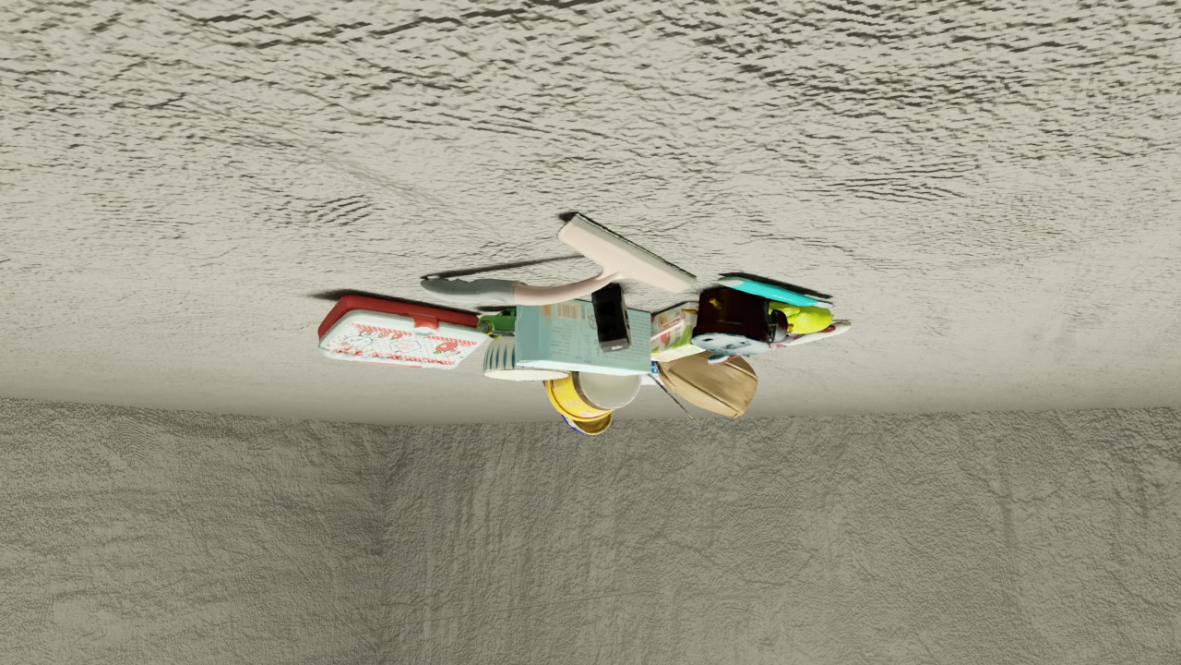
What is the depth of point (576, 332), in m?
0.953
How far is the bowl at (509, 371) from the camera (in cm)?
112.9
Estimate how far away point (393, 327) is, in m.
0.961
